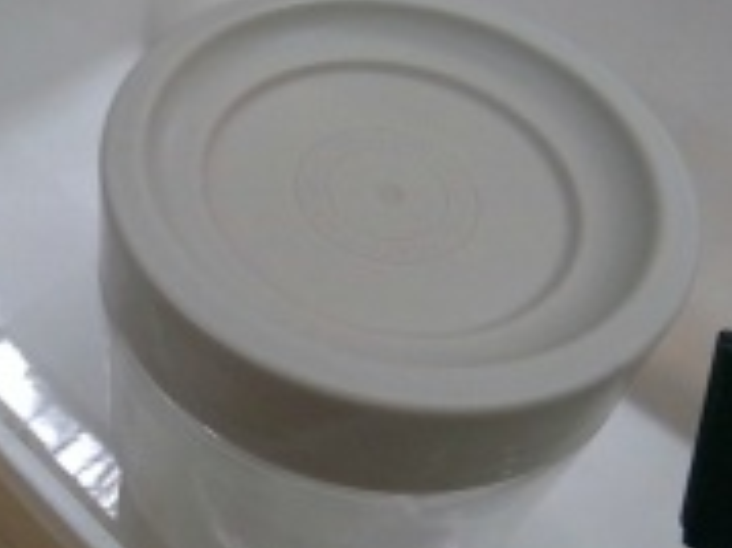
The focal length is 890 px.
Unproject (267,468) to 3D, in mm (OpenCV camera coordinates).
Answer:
(-13, 25, 113)

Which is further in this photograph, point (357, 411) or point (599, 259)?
point (599, 259)

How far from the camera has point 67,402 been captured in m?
0.187

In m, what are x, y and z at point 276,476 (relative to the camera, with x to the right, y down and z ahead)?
(-0.012, 0.028, 0.120)

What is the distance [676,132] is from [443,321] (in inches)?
3.89

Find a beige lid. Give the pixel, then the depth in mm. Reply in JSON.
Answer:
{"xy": [394, 210], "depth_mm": 125}

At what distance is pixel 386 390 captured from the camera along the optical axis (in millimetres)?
98

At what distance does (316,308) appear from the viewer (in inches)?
4.32

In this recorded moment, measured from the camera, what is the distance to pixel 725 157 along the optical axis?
0.617 feet

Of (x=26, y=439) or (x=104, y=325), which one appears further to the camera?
(x=104, y=325)

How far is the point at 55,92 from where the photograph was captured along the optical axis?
0.239 m

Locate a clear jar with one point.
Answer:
(296,517)

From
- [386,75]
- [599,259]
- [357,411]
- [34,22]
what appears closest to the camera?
[357,411]

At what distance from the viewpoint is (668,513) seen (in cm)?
20.0

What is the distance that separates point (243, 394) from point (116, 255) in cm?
2.5

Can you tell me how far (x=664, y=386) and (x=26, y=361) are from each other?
14.4 centimetres

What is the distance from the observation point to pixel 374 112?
13.7cm

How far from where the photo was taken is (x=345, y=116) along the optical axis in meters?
0.135

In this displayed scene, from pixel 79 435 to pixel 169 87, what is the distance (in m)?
0.091
